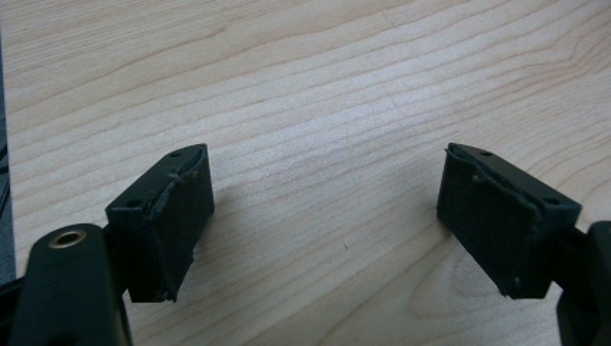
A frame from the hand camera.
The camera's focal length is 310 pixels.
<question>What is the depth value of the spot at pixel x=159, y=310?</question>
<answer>9.0 cm.</answer>
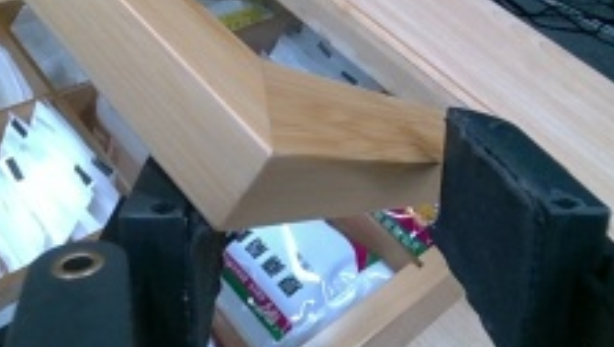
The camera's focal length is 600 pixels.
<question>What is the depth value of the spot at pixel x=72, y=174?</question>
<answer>21.1 cm.</answer>
